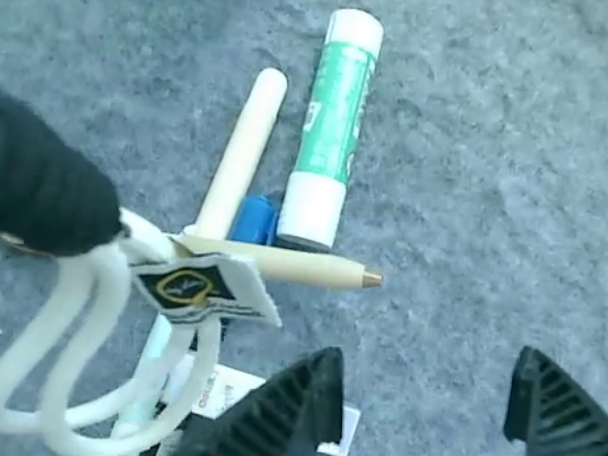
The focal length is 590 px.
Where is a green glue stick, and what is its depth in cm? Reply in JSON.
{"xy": [316, 189], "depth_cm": 19.8}
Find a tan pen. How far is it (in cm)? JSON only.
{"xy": [287, 265], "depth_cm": 18.4}
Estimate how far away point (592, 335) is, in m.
0.211
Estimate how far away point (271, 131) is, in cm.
21.8
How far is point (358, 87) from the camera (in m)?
0.206
